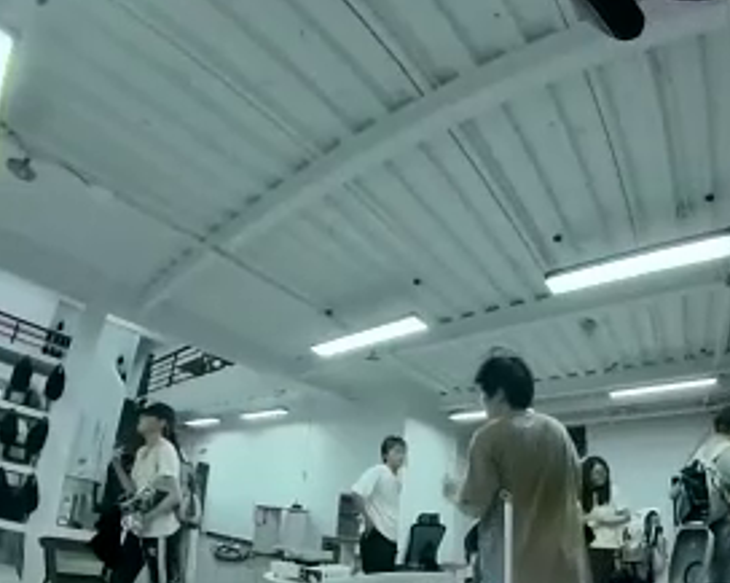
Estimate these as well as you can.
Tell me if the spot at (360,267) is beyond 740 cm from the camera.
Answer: No
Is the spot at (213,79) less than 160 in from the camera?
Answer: Yes
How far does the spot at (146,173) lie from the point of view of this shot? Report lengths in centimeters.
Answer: 269.3
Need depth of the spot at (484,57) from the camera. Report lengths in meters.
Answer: 1.825
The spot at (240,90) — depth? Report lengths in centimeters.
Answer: 213.3
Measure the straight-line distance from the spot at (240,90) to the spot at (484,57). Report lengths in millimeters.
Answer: 1234
